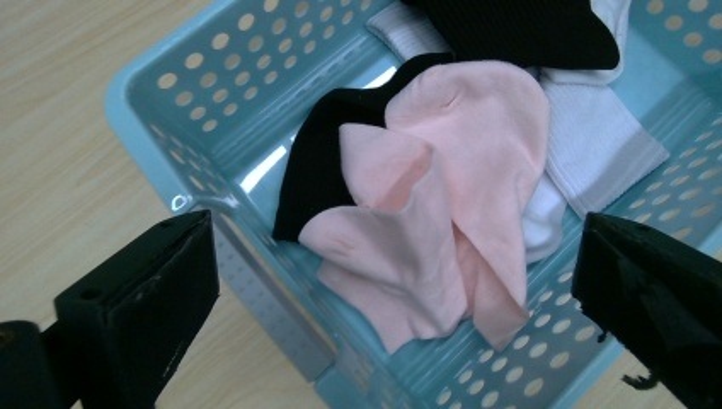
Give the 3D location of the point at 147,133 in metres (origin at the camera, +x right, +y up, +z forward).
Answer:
(-0.086, 0.029, 0.147)

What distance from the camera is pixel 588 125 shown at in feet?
0.74

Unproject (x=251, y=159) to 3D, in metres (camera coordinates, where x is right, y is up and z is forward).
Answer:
(-0.068, 0.028, 0.230)

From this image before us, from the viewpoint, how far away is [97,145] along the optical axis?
0.764 feet

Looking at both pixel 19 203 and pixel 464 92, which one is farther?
pixel 19 203

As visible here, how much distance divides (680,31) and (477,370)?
0.795 ft

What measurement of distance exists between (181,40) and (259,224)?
10.1 centimetres

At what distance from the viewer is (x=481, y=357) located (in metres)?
0.20

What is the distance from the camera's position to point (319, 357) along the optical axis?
13.3 cm

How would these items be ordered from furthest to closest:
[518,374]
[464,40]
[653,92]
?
[653,92]
[464,40]
[518,374]

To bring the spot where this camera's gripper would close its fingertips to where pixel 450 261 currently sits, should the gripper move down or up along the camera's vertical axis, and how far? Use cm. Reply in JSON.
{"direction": "down", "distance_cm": 2.2}

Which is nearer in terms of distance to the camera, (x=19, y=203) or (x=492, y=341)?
(x=492, y=341)

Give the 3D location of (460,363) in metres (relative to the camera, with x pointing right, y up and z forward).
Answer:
(0.055, -0.088, 0.204)

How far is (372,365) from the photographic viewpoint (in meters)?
0.18

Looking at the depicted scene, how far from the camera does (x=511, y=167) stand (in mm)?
193

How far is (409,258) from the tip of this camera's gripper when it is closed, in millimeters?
72

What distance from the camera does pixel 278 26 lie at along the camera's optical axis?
0.19m

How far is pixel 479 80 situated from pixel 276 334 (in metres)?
0.16

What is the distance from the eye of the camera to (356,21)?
9.20 inches

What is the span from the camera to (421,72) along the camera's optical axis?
21.6cm

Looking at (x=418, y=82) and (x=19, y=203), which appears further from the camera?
(x=19, y=203)

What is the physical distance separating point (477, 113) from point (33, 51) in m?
0.29

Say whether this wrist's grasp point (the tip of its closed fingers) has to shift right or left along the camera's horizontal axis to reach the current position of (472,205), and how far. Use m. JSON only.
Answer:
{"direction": "right", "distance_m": 0.049}

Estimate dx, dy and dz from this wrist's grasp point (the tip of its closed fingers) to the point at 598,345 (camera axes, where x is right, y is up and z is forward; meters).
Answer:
(0.080, -0.045, 0.024)

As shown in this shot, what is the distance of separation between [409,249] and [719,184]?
0.14 m

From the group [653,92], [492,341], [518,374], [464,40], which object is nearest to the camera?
[518,374]

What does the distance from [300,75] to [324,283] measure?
131 mm
